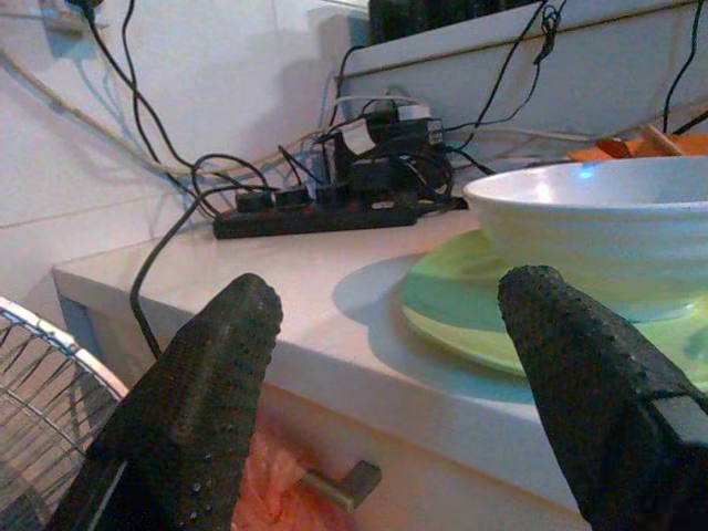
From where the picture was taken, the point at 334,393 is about 23.2 cm away.
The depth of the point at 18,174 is 49.0 cm.
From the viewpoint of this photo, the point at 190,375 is 6.6 cm away.
